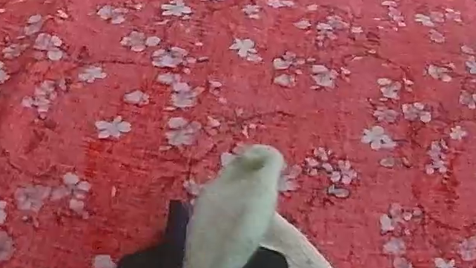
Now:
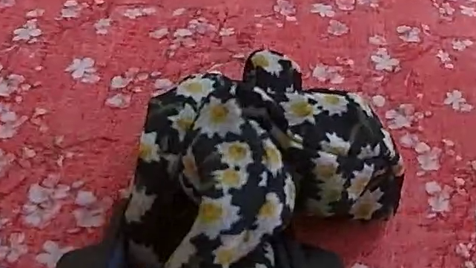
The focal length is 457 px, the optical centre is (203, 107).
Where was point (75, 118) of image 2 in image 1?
[247, 92]
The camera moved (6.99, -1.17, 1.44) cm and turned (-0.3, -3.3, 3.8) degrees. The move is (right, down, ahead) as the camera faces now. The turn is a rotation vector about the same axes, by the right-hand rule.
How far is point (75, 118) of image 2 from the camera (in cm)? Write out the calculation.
Match in image 1: (247, 92)
Lens distortion: small
With the camera's turn undone = (247, 92) rotated by (0.3, 3.3, -3.8) degrees = (273, 86)
Disparity in x = 273 - 75 = 198 px
Pixels from centre = 273 - 203 = 70 px
Depth = (focal length · move right - pixels from centre · move ahead) / disparity = (457 · 6.99 - 70 · 1.44) / 198 = (3194.43 - 100.8) / 198 = 3093.63 / 198 = 15.6 cm
